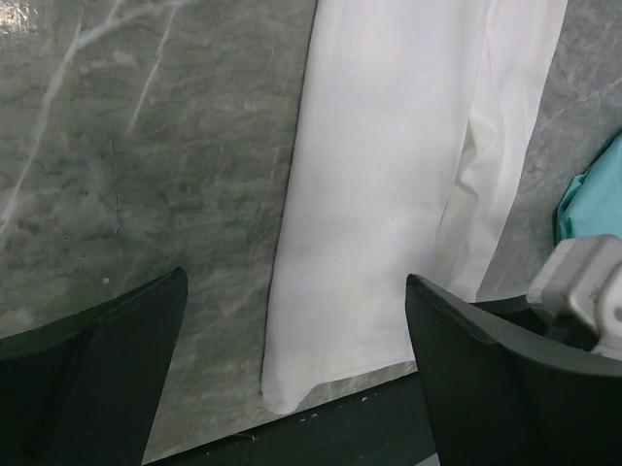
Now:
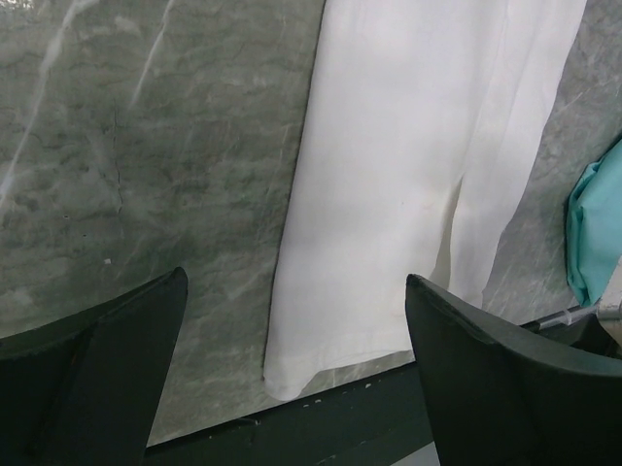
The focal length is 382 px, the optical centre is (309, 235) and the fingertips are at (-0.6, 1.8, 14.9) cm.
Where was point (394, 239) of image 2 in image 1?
[386, 252]
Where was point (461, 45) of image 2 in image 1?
[443, 67]
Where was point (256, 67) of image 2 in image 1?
[246, 93]
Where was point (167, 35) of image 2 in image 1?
[162, 66]
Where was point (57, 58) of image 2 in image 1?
[59, 91]
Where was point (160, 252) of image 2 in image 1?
[157, 271]
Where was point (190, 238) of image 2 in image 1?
[185, 256]
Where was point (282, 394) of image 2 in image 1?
[280, 408]
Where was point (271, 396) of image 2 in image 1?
[268, 410]
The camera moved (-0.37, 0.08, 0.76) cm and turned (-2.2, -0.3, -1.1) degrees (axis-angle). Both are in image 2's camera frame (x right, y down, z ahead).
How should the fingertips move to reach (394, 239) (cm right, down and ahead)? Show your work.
In image 1: (386, 252)
Lens distortion: small
Without the rotation = (386, 252) rotated by (2.2, 0.3, 1.1) degrees = (388, 239)
Parallax in x = 388 − 394 = -6 px, too small to triangulate
Estimated depth ≈ 27.7 cm
Right of the camera = (x − centre x) × depth ÷ focal length = (394 − 309) × 27.7 ÷ 382 = 6.2 cm
Down from the camera = (y − centre y) × depth ÷ focal length = (239 − 235) × 27.7 ÷ 382 = 0.3 cm
Offset = (right, down, depth) − fingertips = (6.2, 0.3, 27.7) − (-0.6, 1.8, 14.9) = (6.8, -1.5, 12.8) cm
Between the fingers? no
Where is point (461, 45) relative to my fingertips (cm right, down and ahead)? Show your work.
In image 1: (443, 67)
Lens distortion: small
Without the rotation = (443, 67) rotated by (2.2, 0.3, 1.1) degrees = (451, 52)
Parallax in x = 451 − 461 = -10 px
Pixels from centre = 451 − 309 = 142 px
Depth = (focal length × move right − pixels from centre × move ahead) ÷ parallax = (382 × (-0.37) − 142 × 0.76) ÷ (-10) = (-141.34 − 107.92) ÷ (-10) = -249.26 ÷ (-10) = 24.9 cm
Right of the camera ≈ 10.0 cm
Down from the camera ≈ -12.6 cm
Offset = (right, down, depth) − fingertips = (10.0, -12.6, 24.9) − (-0.6, 1.8, 14.9) = (10.6, -14.4, 10.0) cm
Between the fingers? no
